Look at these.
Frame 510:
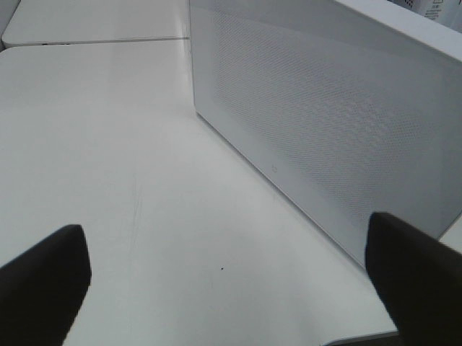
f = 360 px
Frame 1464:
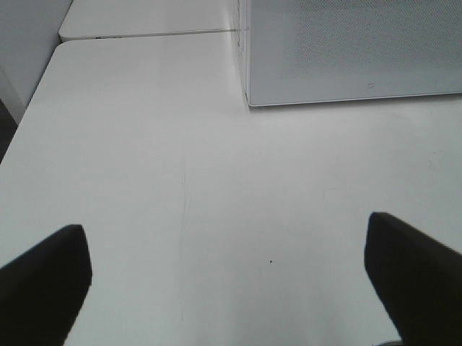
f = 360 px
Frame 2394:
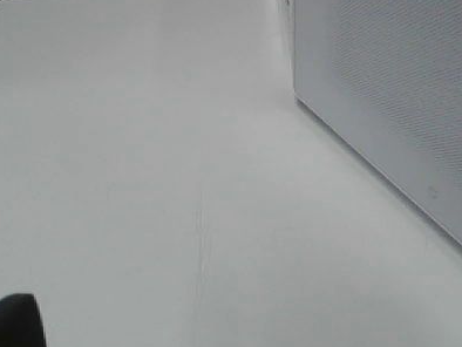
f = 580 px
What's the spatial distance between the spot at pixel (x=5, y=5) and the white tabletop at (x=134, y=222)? 15.8 inches
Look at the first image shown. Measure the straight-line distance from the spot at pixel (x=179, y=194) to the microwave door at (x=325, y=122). 8.3 inches
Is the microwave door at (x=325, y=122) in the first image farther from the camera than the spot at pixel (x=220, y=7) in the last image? no
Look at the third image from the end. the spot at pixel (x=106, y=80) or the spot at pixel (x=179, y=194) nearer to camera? the spot at pixel (x=179, y=194)
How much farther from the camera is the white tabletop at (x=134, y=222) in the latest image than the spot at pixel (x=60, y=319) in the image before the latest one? 14.7 inches
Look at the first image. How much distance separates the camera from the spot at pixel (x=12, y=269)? 3.5 inches
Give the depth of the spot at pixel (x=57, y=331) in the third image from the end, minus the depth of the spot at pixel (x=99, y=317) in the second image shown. -9.9 inches
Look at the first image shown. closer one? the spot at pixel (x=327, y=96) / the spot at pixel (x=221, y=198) the spot at pixel (x=327, y=96)
